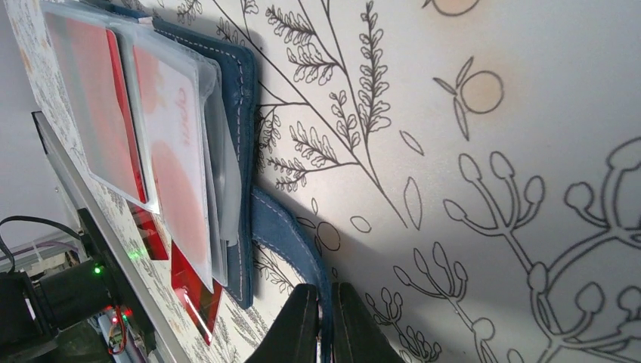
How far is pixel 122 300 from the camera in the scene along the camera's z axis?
1.196 ft

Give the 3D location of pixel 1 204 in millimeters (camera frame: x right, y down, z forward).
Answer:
(-551, 35, 552)

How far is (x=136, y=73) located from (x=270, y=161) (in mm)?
65

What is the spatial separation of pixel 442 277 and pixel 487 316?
11 millimetres

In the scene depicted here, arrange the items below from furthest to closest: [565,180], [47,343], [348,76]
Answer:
[47,343] → [348,76] → [565,180]

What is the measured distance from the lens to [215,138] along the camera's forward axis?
3.93 inches

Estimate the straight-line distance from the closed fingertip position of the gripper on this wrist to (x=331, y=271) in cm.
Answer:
0.8

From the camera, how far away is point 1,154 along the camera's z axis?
1.670 feet

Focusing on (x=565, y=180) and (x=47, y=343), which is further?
(x=47, y=343)

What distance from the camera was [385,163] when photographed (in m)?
0.071

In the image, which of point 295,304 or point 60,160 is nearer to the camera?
point 295,304

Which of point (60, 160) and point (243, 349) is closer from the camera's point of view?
point (243, 349)

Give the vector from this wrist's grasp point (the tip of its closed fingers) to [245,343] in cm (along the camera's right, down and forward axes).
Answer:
(-4.2, 4.9, 7.3)

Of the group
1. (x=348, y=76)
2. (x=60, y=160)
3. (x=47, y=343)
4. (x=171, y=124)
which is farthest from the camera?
(x=60, y=160)

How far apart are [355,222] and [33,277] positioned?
425mm

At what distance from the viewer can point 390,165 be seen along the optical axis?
0.231 feet

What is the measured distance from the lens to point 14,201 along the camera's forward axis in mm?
565

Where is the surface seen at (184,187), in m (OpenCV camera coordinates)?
(-0.051, 0.001, 0.121)

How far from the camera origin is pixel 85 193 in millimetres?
392

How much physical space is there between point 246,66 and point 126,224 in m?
0.258

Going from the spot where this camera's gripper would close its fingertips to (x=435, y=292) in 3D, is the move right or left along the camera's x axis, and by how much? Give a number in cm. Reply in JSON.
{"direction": "right", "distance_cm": 2.4}

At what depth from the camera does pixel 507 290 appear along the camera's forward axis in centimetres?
6.0

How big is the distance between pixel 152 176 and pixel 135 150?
1.5 centimetres

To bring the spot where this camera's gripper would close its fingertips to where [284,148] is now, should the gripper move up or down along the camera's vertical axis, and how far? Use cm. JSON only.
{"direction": "up", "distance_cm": 4.4}

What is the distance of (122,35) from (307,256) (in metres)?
0.104

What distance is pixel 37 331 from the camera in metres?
0.316

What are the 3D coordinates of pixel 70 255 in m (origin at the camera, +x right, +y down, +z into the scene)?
(-0.533, 0.150, 0.681)
